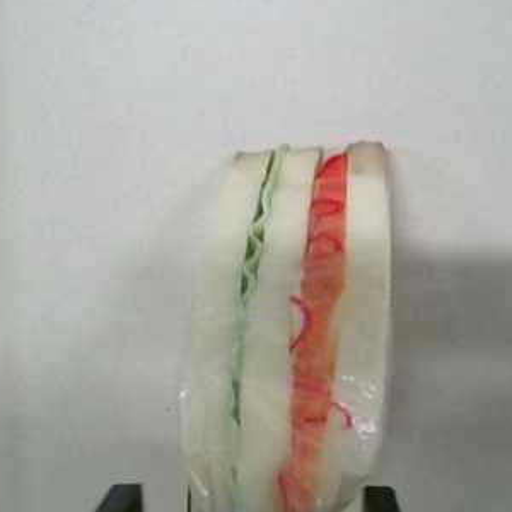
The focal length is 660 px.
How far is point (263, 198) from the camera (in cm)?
18.0
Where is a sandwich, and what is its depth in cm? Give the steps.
Pixel: (287, 396)
Opposite edges: (180, 417), (382, 428)
Apparent size = √((382 − 180)² + (428 − 417)²) = 202 px
Real size ≈ 4.8 cm
Depth = focal length × real size / apparent size = 660 × 4.8 / 202 = 15.7 cm
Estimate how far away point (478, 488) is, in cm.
22.6
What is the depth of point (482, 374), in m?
0.22
